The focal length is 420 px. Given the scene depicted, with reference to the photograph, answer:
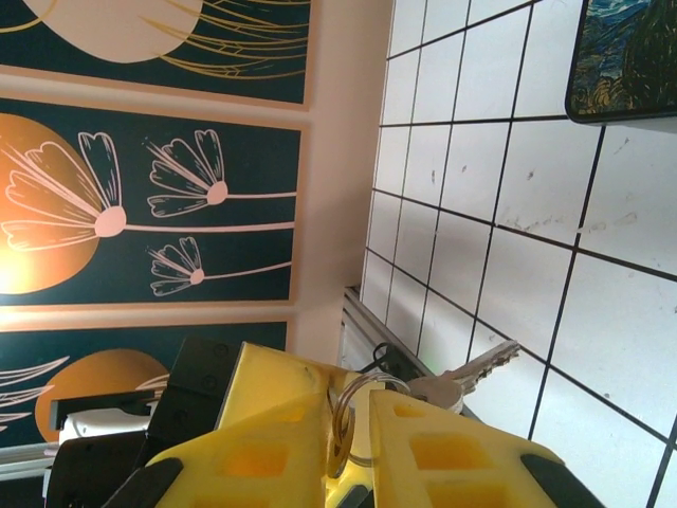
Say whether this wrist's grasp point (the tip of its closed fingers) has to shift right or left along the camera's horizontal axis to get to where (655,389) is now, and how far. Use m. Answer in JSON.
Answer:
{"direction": "right", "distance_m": 0.203}

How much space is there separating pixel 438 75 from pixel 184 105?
1.260ft

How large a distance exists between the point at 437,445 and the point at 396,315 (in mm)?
550

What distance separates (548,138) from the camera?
350 millimetres

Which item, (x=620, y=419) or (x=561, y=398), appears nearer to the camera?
(x=620, y=419)

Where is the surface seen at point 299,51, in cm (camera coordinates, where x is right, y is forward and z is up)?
(-6.2, 67.1, 33.4)

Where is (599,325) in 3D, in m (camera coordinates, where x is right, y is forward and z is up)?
(0.192, 0.305, -0.049)

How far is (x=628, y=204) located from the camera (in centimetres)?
28.5

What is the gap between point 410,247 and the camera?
57.3 centimetres

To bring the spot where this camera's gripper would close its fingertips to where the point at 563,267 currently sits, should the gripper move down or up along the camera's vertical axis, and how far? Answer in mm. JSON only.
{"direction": "up", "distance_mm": 27}

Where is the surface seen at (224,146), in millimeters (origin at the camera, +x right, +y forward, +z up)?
(-184, 676, 181)

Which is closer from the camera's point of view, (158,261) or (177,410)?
(177,410)

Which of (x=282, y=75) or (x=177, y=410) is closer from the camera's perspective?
(x=177, y=410)

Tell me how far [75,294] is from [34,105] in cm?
28.6

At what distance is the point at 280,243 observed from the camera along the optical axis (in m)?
0.748

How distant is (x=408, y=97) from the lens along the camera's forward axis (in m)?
0.578

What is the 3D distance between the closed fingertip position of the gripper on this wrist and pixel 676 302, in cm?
26.4

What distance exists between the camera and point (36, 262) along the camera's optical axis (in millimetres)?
636

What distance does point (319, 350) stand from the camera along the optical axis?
2.722 ft

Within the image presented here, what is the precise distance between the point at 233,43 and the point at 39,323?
53.7cm

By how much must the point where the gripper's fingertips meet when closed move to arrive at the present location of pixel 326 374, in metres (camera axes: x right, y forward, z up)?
(-0.005, 0.025, 0.002)

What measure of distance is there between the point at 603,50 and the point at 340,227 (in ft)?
1.888

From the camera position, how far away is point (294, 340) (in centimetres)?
80.8

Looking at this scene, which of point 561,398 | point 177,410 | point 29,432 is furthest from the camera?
point 29,432

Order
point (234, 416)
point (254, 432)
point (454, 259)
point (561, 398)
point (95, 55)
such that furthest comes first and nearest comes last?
point (95, 55), point (454, 259), point (561, 398), point (234, 416), point (254, 432)

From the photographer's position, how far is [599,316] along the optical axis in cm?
30.5

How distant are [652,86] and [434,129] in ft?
1.118
